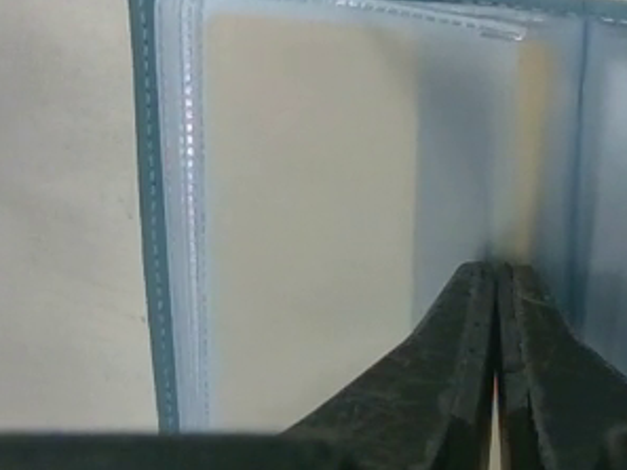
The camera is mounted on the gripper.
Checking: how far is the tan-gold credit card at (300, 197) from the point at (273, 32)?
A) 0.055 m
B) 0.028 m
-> B
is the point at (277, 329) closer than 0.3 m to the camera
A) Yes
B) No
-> A
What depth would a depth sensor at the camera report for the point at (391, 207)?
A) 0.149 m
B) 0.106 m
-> A
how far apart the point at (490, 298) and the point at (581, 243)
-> 0.023 m
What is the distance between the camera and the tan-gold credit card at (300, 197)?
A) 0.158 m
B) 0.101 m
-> A
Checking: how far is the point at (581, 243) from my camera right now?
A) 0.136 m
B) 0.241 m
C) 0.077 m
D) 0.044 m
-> A
